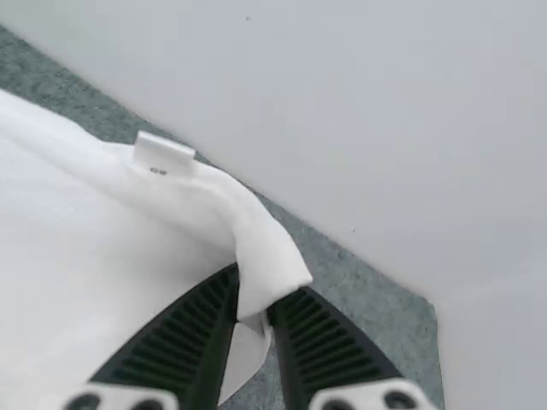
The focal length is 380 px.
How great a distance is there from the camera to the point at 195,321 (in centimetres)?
10.0

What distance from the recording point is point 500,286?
462 mm

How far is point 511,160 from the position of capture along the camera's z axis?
1.099 ft

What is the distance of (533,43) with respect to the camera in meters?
0.256

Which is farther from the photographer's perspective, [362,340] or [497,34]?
[497,34]

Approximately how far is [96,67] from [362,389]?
0.324 metres

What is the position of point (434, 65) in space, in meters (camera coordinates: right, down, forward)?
(0.110, -0.101, 0.278)

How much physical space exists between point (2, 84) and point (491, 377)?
0.550m

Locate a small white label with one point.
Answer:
[162,156]

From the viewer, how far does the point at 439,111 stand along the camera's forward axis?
306mm

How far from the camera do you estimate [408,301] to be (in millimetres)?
512

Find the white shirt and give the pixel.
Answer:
(171,184)

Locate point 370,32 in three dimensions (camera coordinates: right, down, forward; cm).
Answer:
(6.1, -11.9, 26.7)

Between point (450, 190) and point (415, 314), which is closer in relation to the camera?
point (450, 190)

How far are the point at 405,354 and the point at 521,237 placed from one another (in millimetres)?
186

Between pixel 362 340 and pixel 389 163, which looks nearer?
pixel 362 340

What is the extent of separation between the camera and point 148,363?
0.274 ft

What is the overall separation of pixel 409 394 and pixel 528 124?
30.5cm

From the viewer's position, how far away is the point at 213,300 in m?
0.111
